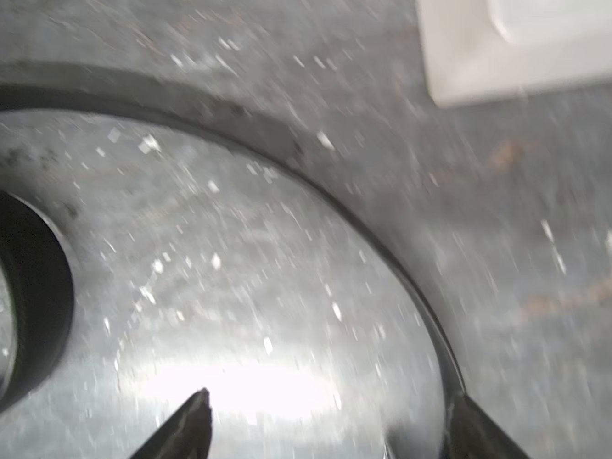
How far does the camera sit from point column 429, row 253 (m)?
Around 0.199 m

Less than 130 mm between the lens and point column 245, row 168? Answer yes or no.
No

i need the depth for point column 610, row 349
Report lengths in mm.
Around 194 mm

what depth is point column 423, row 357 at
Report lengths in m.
Around 0.203 m

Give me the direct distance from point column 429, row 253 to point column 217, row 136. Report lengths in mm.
Around 155 mm

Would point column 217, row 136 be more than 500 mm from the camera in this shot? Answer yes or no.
No

